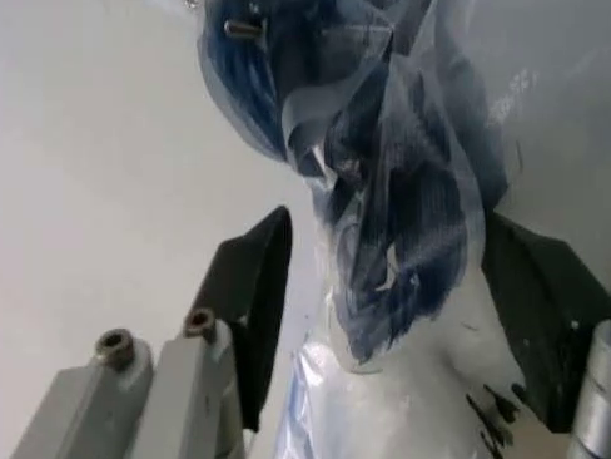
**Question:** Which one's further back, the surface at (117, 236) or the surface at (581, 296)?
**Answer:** The surface at (117, 236) is the farther one.

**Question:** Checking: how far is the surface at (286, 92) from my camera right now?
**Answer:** It's about 12.2 cm away.

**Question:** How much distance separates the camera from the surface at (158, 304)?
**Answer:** I'd estimate 29.4 cm.

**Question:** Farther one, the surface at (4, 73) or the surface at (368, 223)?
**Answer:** I think the surface at (4, 73).

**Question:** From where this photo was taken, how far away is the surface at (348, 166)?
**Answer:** That's 12.1 cm.

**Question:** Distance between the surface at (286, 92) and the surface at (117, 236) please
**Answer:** I get 19.3 cm.

